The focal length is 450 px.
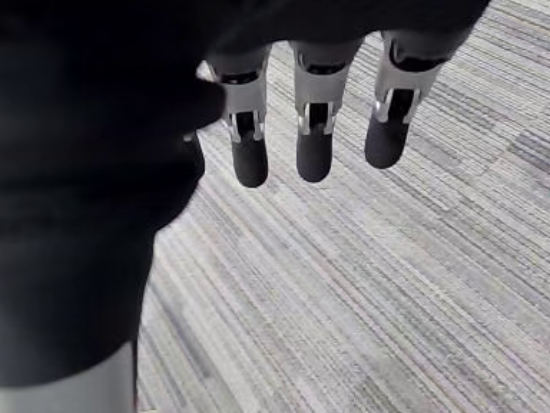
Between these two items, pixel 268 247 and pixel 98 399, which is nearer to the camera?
pixel 98 399

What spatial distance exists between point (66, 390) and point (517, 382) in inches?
23.85

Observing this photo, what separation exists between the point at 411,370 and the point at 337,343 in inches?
4.17

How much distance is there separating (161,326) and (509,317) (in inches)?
21.65

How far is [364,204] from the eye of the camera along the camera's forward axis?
2.374ft

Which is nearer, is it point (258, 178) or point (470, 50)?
point (258, 178)

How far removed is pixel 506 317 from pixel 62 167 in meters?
0.629

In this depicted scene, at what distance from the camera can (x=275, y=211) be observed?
2.600 feet

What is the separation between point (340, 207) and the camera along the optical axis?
740mm

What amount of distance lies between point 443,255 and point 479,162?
146mm

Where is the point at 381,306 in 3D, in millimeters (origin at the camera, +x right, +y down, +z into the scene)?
(151, 142, 646)

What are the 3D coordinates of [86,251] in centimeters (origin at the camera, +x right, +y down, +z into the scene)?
(-2.6, 0.6, 6.0)

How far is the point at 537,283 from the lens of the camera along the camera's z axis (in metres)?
0.585

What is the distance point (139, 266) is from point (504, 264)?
0.627 metres

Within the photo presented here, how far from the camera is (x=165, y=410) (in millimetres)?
729

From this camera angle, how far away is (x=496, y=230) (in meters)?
0.629

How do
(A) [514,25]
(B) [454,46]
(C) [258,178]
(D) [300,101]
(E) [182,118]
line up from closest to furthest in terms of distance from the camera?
(E) [182,118] → (B) [454,46] → (D) [300,101] → (C) [258,178] → (A) [514,25]

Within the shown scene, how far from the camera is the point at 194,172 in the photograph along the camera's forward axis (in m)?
0.070

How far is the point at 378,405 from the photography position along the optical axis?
0.595m

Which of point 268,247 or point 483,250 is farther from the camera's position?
point 268,247

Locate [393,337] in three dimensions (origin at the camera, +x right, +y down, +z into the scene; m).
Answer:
(0.161, 0.180, 0.621)

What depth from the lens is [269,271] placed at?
29.42 inches

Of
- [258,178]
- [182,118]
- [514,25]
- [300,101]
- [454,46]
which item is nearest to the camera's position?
[182,118]
